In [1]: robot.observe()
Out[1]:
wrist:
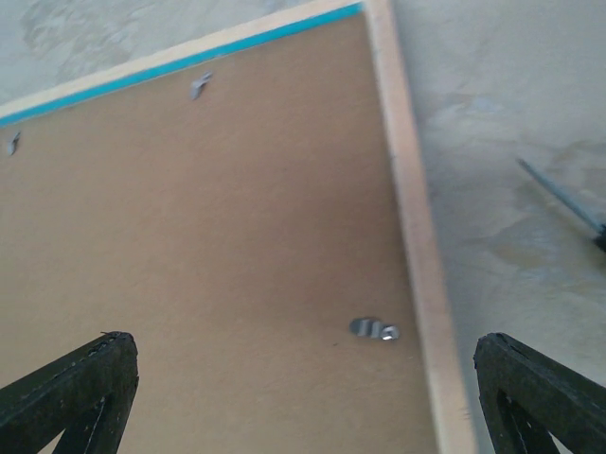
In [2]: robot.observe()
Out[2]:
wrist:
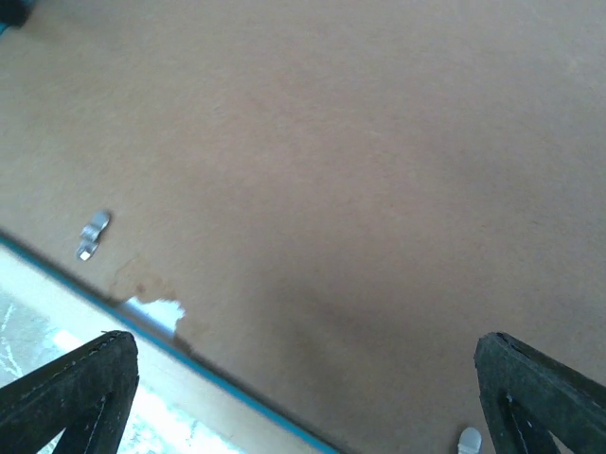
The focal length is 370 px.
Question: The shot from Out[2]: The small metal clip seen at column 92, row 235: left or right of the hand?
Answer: Left

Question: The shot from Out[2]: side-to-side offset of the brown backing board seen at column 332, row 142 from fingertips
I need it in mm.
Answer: 12 mm to the right

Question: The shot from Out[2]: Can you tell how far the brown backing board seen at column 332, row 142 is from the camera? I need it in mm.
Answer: 181 mm

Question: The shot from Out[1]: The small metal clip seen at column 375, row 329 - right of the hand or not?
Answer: Yes

